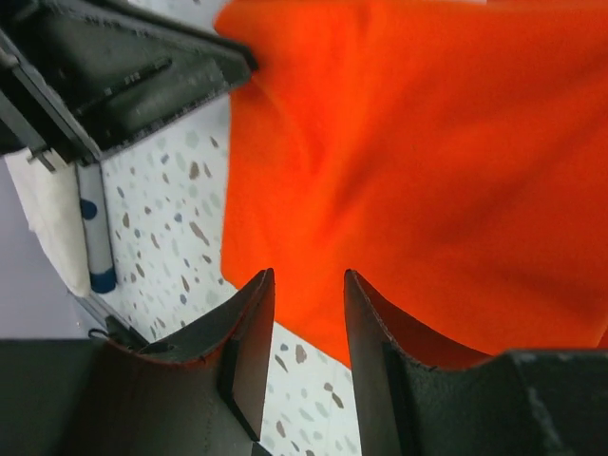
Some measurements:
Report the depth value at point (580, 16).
Roughly 116 mm.

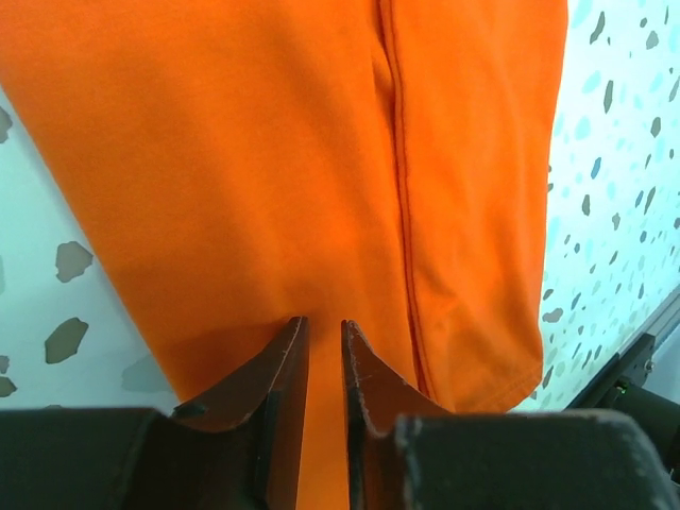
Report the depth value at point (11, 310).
Roughly 104 mm.

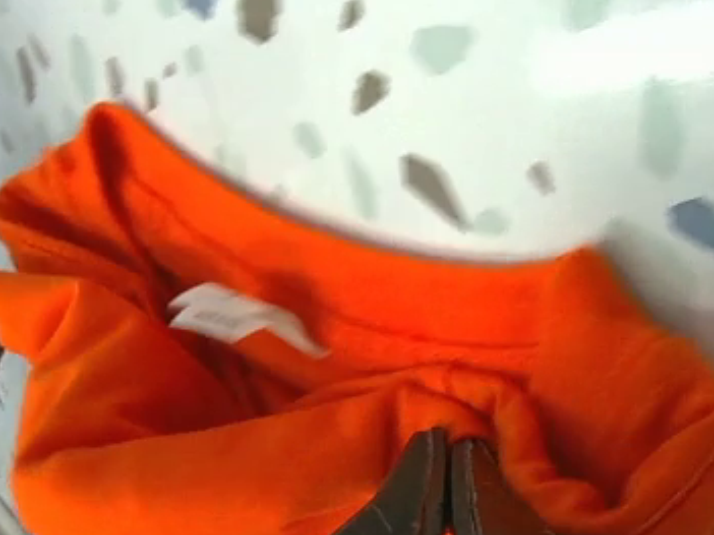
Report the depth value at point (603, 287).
Roughly 119 mm.

